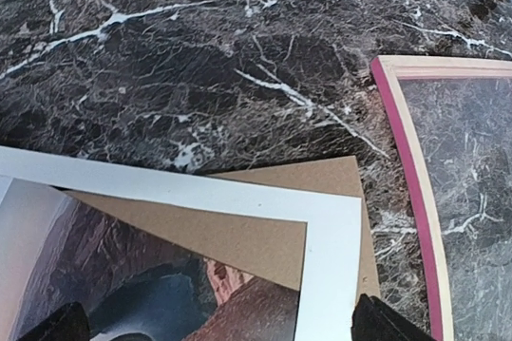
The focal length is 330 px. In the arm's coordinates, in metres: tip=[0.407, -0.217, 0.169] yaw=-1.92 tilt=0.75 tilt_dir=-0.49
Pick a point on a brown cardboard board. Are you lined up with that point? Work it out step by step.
Brown cardboard board: pixel (265, 248)
Spot straight below the gripper: (195, 285)
Gap right in the picture ≈ 0.055 m
Gap up in the picture ≈ 0.027 m
Picture right, in the arm's axes = (cos(yaw), sin(yaw)) = (cos(-1.92), sin(-1.92)) = (-0.342, -0.940)
Picture up, in the arm's axes = (-sin(yaw), cos(yaw)) = (0.940, -0.342)
Move = gap right · picture right + gap up · picture up = 0.055 · (-0.342, -0.940) + 0.027 · (0.940, -0.342) = (0.007, -0.061) m
Target = tip + move = (0.407, -0.217) + (0.007, -0.061) = (0.414, -0.278) m
Distance to move = √(0.007² + (-0.061)²) = 0.061 m
Lined up (within 0.02 m)? 0.061 ≥ 0.02, so no
